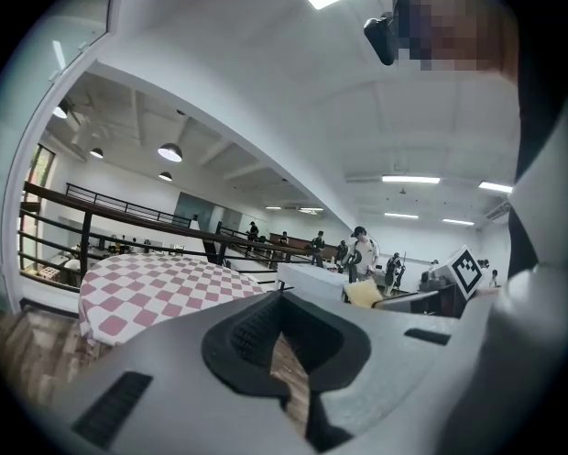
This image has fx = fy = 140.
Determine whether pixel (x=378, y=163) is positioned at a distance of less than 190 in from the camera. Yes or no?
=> Yes
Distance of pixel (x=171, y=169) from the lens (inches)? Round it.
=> 161 in
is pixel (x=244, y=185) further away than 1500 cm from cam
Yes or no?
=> No
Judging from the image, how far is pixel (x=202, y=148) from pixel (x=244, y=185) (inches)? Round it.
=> 102 in
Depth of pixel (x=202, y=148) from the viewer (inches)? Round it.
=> 147 in
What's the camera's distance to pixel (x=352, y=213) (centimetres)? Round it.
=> 494 cm
